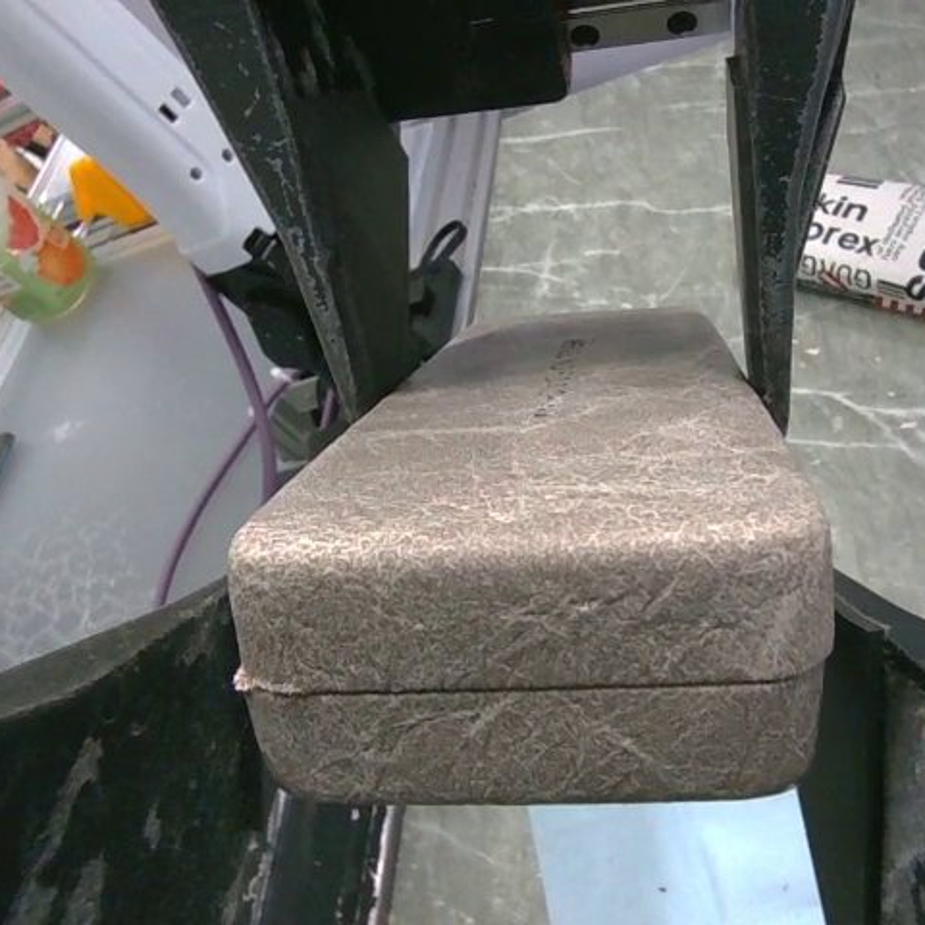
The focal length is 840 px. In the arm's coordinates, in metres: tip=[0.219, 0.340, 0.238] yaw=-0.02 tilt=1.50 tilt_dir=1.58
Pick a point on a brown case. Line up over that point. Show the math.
Brown case: pixel (534, 569)
Spot straight below the gripper: (543, 563)
Offset right in the image ≈ 0.022 m
Offset up in the image ≈ -0.032 m
Image right, in the arm's axes = (cos(yaw), sin(yaw)) = (cos(-0.02), sin(-0.02)) = (1.000, -0.020)
Image up, in the arm's axes = (-sin(yaw), cos(yaw)) = (0.020, 1.000)
Move = offset right * image right + offset up * image up = 0.022 * (1.000, -0.020) + (-0.032) * (0.020, 1.000) = (0.021, -0.032) m
Goal = tip + move = (0.219, 0.340) + (0.021, -0.032) = (0.240, 0.308) m
Distance to move = sqrt(0.021^2 + (-0.032)^2) = 0.038 m
Already lined up (within 0.02 m)? 0.038 >= 0.02, so no
